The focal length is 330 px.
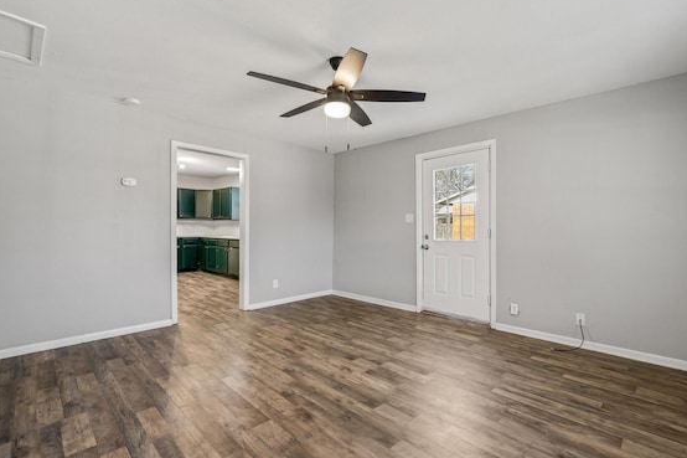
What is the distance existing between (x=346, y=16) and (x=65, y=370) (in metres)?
3.52

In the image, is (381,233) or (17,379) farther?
(381,233)

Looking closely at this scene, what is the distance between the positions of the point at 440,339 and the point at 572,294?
4.62 feet

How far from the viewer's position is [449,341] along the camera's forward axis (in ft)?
11.3

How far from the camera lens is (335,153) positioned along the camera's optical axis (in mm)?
5894

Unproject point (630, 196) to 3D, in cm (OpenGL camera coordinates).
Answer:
(267, 30, -298)

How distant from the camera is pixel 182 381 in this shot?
2.59 meters

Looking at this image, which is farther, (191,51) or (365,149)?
(365,149)

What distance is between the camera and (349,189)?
5670 mm

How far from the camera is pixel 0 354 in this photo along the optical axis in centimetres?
305

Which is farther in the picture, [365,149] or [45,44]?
[365,149]

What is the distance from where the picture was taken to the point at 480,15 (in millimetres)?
2046

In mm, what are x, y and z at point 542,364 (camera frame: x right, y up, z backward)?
(1755, -1188, -2850)

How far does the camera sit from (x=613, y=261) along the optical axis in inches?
121

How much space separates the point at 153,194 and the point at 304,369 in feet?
8.97

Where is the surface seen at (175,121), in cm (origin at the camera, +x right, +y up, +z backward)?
(-207, 133, -410)

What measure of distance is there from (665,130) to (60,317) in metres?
5.95

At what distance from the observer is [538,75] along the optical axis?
2.81 m

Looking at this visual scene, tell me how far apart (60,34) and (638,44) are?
4.15m

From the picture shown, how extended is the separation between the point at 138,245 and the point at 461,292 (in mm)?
3959

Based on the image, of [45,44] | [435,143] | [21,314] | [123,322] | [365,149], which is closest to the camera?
[45,44]

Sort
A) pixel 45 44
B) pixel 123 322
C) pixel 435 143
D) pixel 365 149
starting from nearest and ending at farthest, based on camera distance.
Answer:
pixel 45 44
pixel 123 322
pixel 435 143
pixel 365 149

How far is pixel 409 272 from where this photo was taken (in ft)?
15.7
